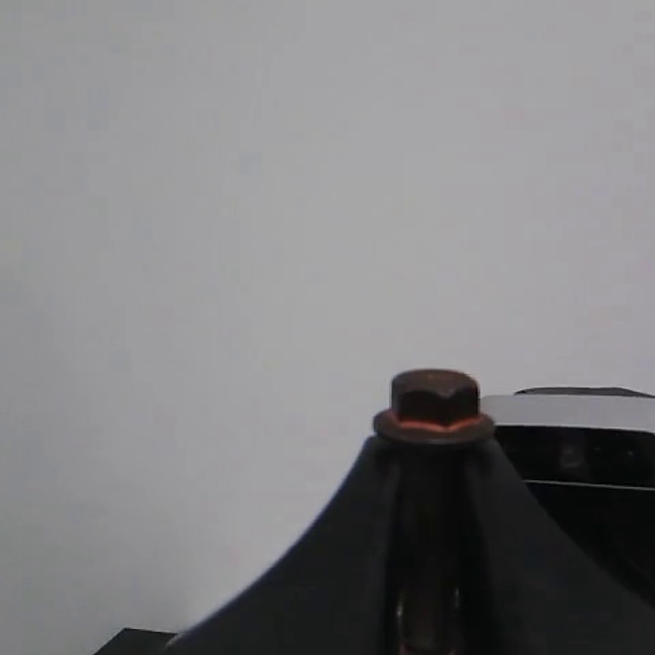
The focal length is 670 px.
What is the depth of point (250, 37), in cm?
68.5
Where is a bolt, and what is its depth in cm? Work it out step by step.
Pixel: (435, 401)
Endpoints: (390, 397), (478, 397)
Apparent size = 478 - 390 = 88 px
True size ≈ 1.4 cm
Depth = focal length × true size / apparent size = 670 × 1.4 / 88 = 10.7 cm
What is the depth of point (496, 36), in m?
0.660
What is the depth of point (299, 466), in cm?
73.7
